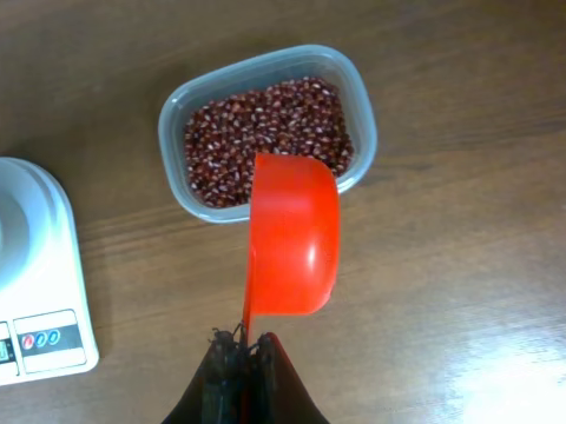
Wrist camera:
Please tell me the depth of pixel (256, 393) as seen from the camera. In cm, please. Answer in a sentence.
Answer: The range from the camera to pixel (256, 393) is 7.5 cm.
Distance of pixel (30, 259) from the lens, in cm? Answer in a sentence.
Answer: The depth of pixel (30, 259) is 33.3 cm.
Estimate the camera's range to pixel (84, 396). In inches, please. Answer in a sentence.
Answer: The distance between the lens and pixel (84, 396) is 14.2 in.
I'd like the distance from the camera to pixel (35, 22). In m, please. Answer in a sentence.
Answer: The camera sees pixel (35, 22) at a depth of 0.399 m.
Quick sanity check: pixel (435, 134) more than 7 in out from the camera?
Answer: Yes
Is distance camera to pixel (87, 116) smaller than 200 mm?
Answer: No
